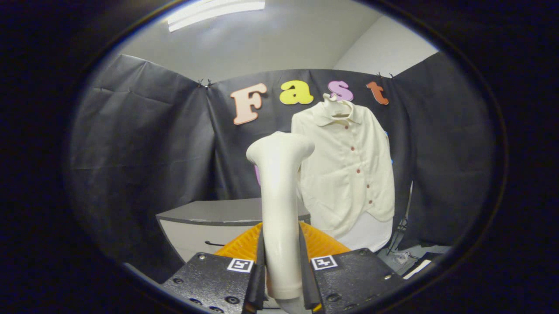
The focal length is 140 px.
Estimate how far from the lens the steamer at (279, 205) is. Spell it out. Five inches
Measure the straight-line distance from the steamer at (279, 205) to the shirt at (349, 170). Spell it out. Eighteen inches
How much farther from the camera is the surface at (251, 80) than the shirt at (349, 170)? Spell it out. Sixteen inches
